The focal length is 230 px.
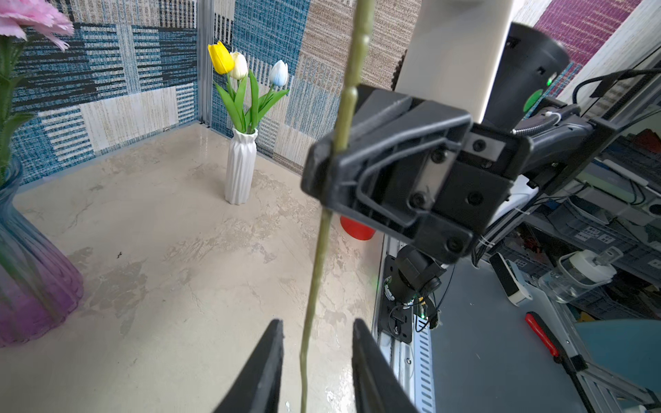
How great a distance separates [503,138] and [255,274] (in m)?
0.447

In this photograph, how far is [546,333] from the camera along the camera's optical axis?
0.585 metres

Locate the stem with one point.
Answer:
(310, 303)

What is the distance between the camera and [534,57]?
16.2 cm

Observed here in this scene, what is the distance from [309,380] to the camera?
0.367 m

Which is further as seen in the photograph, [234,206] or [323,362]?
[234,206]

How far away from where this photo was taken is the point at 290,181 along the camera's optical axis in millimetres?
728

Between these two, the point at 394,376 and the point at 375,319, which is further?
the point at 375,319

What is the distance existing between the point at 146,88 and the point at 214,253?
47.8 cm

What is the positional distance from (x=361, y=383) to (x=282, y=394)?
3.0 cm

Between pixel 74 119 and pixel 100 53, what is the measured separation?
0.145 metres

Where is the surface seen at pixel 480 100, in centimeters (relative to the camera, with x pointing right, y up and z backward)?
(7.7, 4.5, -11.1)

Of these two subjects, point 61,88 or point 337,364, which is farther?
point 61,88

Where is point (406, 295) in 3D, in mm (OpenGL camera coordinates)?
(184, -189, -490)

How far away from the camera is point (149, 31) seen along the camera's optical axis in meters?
0.566

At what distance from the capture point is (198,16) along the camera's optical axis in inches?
26.36

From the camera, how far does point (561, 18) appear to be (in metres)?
0.476

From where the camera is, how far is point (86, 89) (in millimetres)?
499
